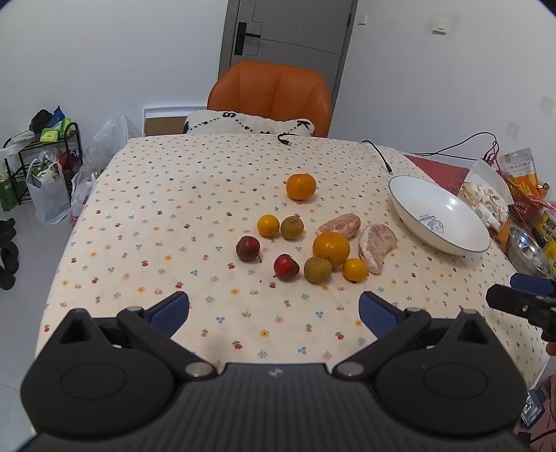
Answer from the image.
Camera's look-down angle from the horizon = 38°
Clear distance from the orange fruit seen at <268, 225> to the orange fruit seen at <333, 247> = 0.045m
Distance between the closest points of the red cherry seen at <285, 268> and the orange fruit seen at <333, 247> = 0.026m
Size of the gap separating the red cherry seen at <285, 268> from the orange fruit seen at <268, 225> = 0.047m
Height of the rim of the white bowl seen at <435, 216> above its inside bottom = 0.034m
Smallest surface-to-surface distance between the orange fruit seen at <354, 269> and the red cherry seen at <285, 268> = 0.050m
